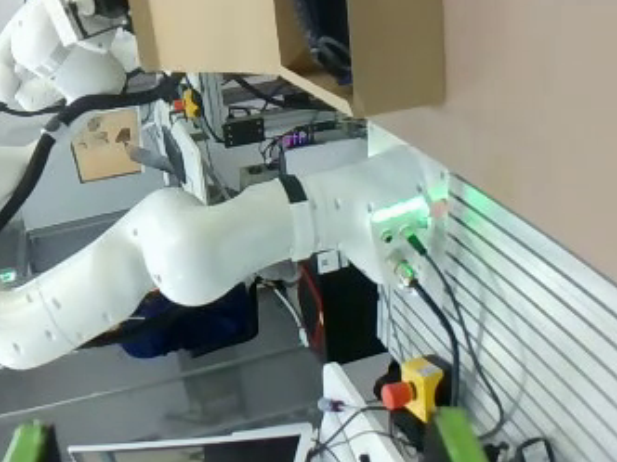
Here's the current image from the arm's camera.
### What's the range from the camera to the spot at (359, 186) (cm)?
approximately 89.5 centimetres

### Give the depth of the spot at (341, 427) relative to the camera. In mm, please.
approximately 1061 millimetres

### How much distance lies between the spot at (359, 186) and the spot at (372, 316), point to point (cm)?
approximately 166.8 centimetres

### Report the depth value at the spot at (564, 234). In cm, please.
approximately 44.4 centimetres

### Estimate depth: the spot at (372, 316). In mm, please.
approximately 2510 millimetres

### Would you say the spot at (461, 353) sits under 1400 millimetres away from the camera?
yes

